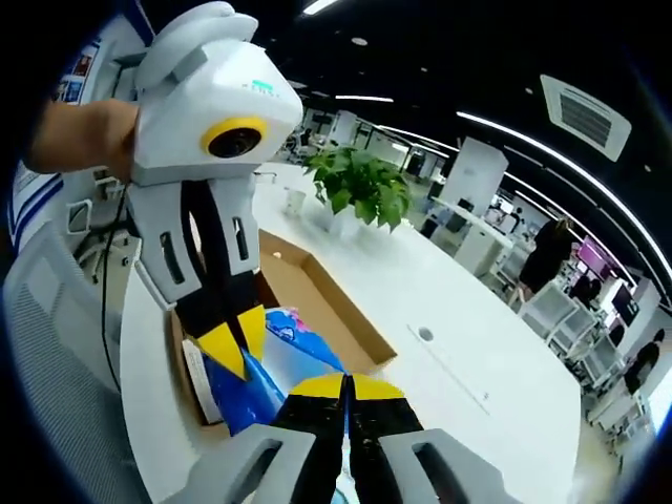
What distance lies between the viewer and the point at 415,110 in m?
4.184

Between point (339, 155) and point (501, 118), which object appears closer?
point (339, 155)

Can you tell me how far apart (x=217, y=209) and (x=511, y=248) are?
10.118 ft

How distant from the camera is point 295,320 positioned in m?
0.172

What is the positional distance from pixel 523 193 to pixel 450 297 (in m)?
6.366

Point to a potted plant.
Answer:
(361, 184)

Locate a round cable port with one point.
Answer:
(424, 336)

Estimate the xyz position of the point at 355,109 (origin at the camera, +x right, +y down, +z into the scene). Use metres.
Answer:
(0.274, -4.648, 5.228)

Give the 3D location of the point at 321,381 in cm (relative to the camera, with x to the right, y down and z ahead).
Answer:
(-1.1, 5.2, 9.4)

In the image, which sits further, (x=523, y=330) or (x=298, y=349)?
(x=523, y=330)

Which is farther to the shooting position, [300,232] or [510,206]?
[510,206]

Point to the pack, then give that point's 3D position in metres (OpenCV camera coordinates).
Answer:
[298,356], at (-0.031, 0.057, 0.137)

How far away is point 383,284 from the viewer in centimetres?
59.8

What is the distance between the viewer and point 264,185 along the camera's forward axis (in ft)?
3.288

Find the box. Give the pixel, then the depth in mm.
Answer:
(336, 305), 429 mm

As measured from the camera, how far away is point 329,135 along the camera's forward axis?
551.9 centimetres

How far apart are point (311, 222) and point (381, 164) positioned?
0.323m

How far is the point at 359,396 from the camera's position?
0.267 feet

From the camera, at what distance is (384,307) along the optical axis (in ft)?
1.691

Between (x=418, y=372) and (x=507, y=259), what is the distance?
9.303 ft

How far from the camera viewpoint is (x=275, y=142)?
0.276 ft
